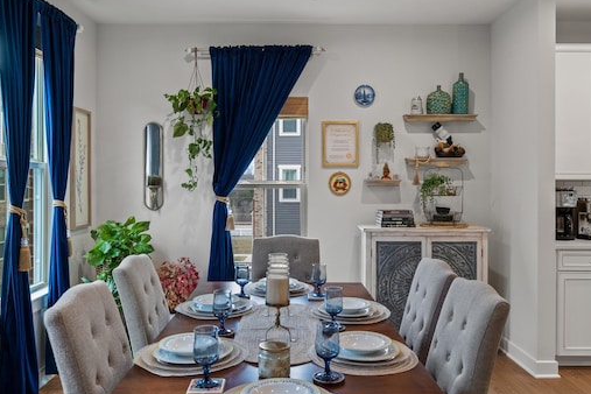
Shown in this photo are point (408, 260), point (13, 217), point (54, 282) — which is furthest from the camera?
point (408, 260)

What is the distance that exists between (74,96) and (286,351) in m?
3.16

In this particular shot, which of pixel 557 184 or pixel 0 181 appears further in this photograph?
pixel 557 184

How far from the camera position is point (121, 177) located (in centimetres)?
454

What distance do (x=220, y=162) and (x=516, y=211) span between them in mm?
2393

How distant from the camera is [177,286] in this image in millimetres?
4175

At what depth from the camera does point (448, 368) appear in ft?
6.00

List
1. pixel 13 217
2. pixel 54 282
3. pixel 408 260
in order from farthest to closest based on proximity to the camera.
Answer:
pixel 408 260
pixel 54 282
pixel 13 217

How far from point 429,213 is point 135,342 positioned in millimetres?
2875

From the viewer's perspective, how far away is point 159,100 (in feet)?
14.8

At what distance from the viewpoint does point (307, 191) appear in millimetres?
4595

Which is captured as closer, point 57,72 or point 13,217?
point 13,217

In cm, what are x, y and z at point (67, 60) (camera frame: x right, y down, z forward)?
(-161, -97, 369)

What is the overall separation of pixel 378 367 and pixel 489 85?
354 cm

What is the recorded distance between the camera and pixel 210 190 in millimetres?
4551

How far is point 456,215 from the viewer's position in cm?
453

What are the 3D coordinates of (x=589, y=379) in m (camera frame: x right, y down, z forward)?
(2.02, 1.25, 3.66)

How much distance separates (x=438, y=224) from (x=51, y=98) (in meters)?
3.03

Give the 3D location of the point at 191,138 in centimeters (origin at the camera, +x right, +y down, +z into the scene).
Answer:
(-90, -51, 453)

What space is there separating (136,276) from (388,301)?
7.70 feet

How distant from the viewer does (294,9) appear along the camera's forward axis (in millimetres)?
4156

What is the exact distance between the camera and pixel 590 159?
158 inches
